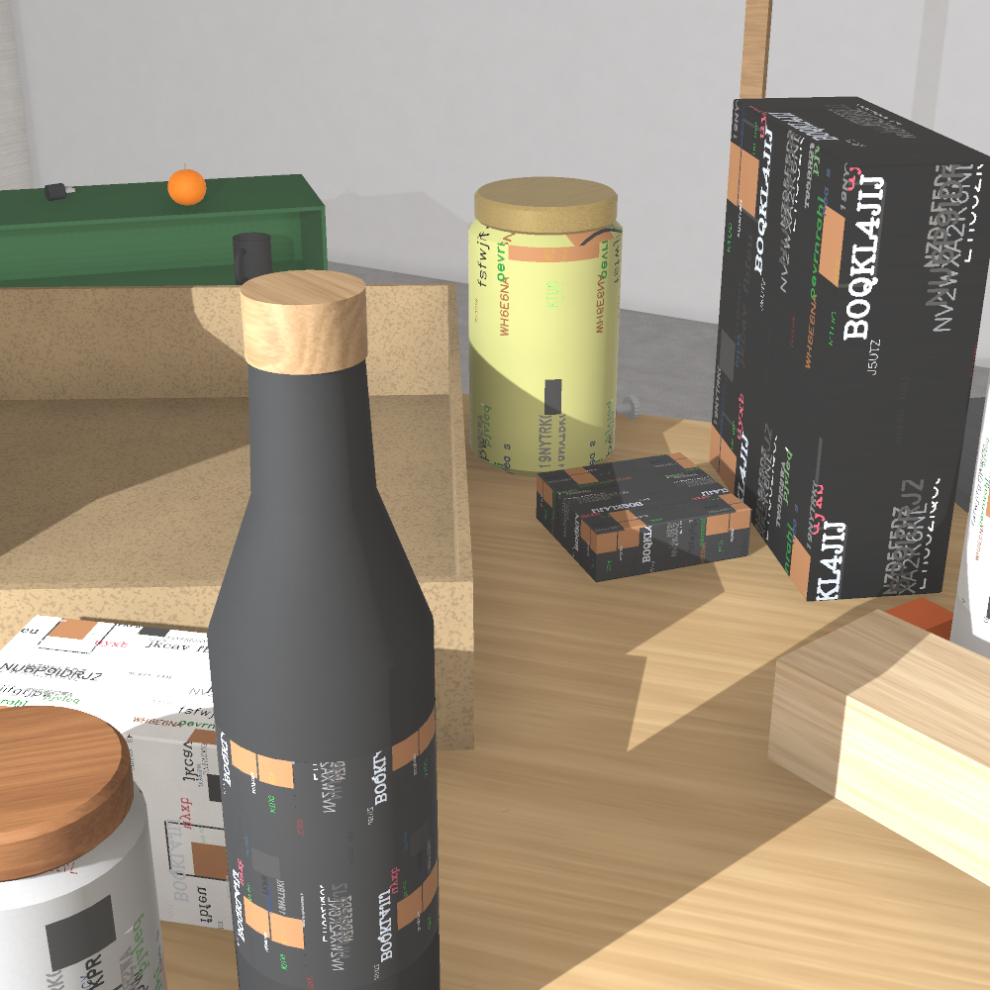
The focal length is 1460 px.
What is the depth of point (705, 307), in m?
4.14
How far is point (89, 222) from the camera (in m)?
2.46
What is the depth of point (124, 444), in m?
0.86
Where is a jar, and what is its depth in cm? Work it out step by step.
Pixel: (544, 323)
Endpoints: (469, 327), (618, 327)
Span in pixels = 618 - 469 = 149 px
Physical span ≈ 8.2 cm
Depth = focal length * physical span / span in pixels = 1460 * 8.2 / 149 = 80.3 cm
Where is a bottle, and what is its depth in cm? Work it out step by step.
Pixel: (323, 672)
Endpoints: (207, 633), (432, 628)
Span in pixels = sqrt((432 - 207)^2 + (633 - 628)^2) = 225 px
Physical span ≈ 5.8 cm
Depth = focal length * physical span / span in pixels = 1460 * 5.8 / 225 = 37.6 cm
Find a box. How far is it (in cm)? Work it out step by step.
Pixel: (642, 516)
Endpoints: (547, 530), (741, 502)
Span in pixels = sqrt((741 - 547)^2 + (530 - 502)^2) = 196 px
Physical span ≈ 9.9 cm
Depth = focal length * physical span / span in pixels = 1460 * 9.9 / 196 = 73.7 cm
